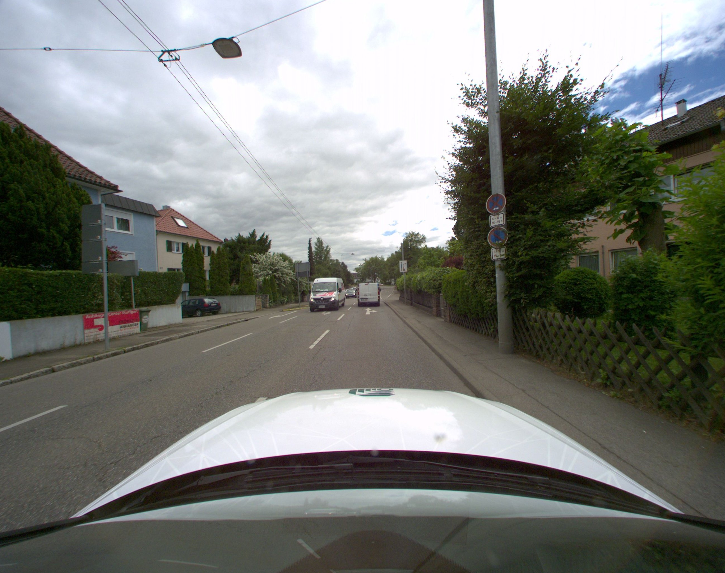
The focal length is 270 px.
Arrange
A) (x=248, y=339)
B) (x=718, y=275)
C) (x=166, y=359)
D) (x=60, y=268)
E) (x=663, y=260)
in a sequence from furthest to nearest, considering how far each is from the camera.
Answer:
(x=60, y=268) → (x=248, y=339) → (x=166, y=359) → (x=663, y=260) → (x=718, y=275)

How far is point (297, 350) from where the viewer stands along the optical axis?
6787 millimetres

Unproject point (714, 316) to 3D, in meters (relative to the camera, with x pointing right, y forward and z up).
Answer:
(2.98, 2.24, -0.25)

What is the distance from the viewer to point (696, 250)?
7.37 feet

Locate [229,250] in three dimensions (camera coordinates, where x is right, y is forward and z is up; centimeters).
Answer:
(-1636, 3398, 439)

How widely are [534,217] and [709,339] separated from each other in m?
3.24

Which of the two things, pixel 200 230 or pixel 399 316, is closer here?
pixel 399 316

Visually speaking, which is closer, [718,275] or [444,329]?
[718,275]

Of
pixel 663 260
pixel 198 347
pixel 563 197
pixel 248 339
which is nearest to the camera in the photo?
pixel 663 260

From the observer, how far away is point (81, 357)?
272 inches

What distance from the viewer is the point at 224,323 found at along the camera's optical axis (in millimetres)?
13470

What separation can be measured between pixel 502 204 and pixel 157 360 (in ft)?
27.6

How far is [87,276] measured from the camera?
28.8 ft

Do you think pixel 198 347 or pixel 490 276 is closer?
pixel 490 276

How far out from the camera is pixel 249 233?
119 feet

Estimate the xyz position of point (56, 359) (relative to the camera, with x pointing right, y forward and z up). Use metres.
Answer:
(-7.51, 6.85, -1.77)

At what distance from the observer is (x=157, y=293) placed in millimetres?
12733

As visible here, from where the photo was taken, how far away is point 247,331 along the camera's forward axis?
10.5m

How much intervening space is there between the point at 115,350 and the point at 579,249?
37.1ft

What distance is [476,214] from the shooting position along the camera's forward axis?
6160 mm

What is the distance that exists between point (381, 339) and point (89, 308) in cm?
968

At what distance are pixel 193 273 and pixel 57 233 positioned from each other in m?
15.2

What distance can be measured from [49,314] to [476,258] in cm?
1188
